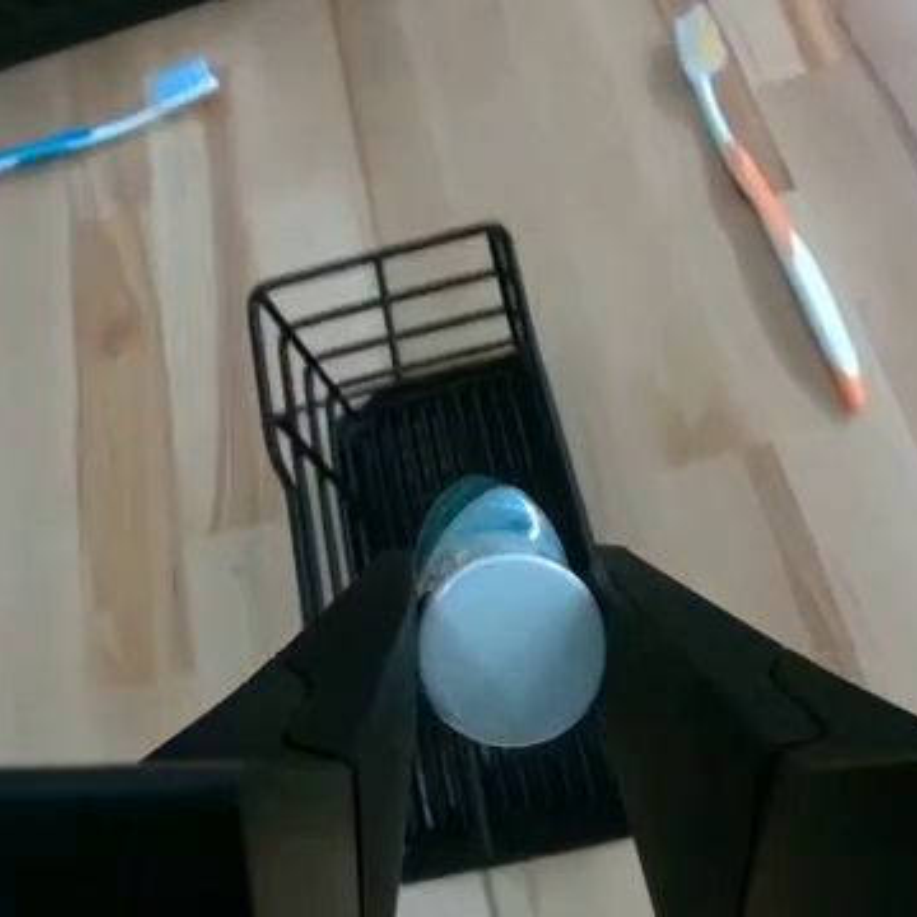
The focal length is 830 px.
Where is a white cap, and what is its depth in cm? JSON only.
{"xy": [513, 640], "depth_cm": 9.1}
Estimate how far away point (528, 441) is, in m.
0.302
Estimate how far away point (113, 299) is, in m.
0.364
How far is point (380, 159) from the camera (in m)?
0.364
